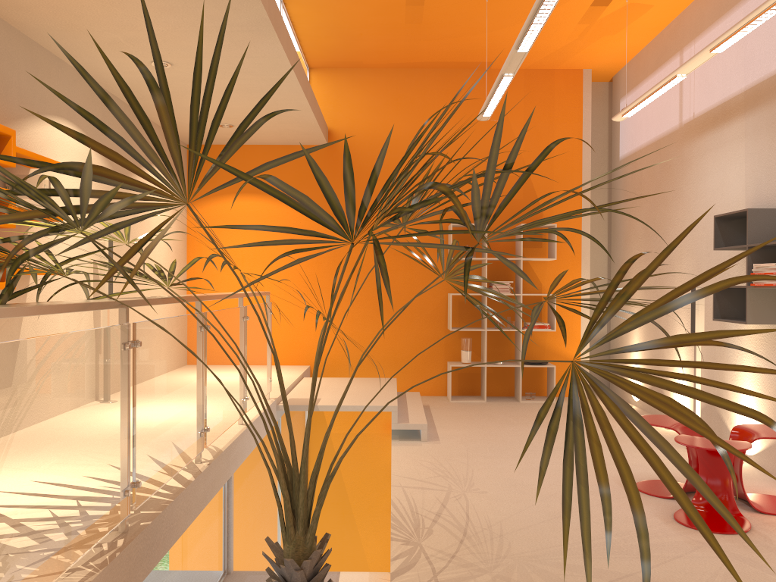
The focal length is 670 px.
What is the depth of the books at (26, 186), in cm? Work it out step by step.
Edge pixels: (5, 193), (47, 188)
True size: about 26.4 cm
Apparent size = sqrt((47 - 5)^2 + (193 - 188)^2) = 42 px
Depth = focal length * true size / apparent size = 670 * 26.4 / 42 = 421.1 cm
